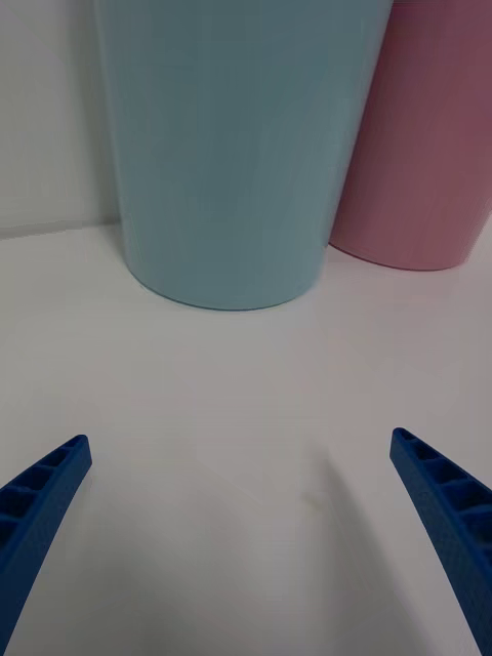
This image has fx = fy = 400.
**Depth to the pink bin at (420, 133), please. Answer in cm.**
26.3 centimetres

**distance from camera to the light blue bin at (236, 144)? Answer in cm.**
19.3 centimetres

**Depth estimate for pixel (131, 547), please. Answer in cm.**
14.3 centimetres

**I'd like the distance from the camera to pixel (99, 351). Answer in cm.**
22.5 centimetres

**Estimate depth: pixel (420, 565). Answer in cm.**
14.5 centimetres

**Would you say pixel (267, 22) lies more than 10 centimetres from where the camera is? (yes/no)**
yes

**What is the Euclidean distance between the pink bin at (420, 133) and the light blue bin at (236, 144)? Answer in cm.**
14.5 centimetres

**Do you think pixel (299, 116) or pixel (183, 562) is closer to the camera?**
pixel (183, 562)

